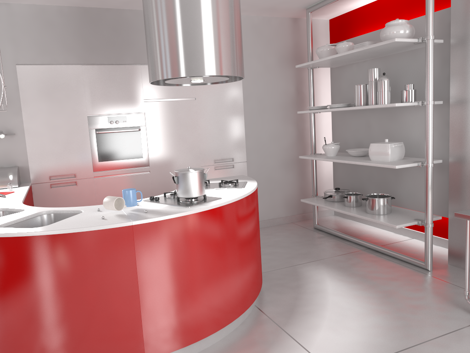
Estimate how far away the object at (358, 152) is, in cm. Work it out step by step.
Edges: (345, 150), (368, 150)
Real size: about 24.0 cm
Apparent size = 368 - 345 = 23 px
Focal length: about 410 px
Distance = focal length * real size / apparent size = 410 * 24.0 / 23 = 427.8 cm
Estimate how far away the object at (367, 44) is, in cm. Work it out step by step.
Edges: (353, 48), (377, 42)
Real size: about 24.2 cm
Apparent size = sqrt((377 - 353)^2 + (48 - 42)^2) = 25 px
Distance = focal length * real size / apparent size = 410 * 24.2 / 25 = 396.9 cm
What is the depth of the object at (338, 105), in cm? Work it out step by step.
Edges: (327, 106), (353, 104)
Real size: about 27.4 cm
Apparent size = sqrt((353 - 327)^2 + (106 - 104)^2) = 26 px
Distance = focal length * real size / apparent size = 410 * 27.4 / 26 = 432.1 cm
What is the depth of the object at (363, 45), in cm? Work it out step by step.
Edges: (353, 48), (375, 42)
Real size: about 21.5 cm
Apparent size = sqrt((375 - 353)^2 + (48 - 42)^2) = 23 px
Distance = focal length * real size / apparent size = 410 * 21.5 / 23 = 383.3 cm
